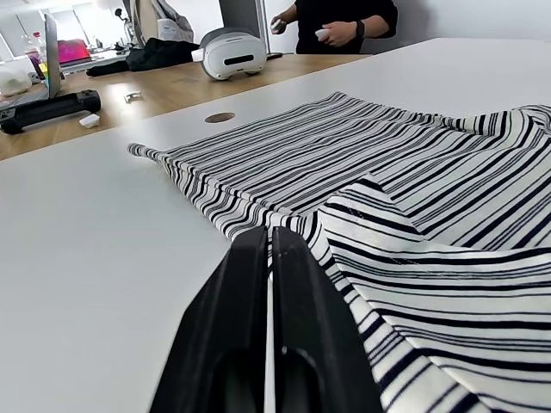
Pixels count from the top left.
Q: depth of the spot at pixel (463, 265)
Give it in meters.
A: 0.151
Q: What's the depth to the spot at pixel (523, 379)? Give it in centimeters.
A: 10.4
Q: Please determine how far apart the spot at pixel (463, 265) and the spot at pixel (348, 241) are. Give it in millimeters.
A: 66
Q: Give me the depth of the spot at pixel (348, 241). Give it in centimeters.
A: 16.7
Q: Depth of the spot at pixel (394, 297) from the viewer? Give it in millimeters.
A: 133
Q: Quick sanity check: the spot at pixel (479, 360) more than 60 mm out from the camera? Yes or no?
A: Yes.
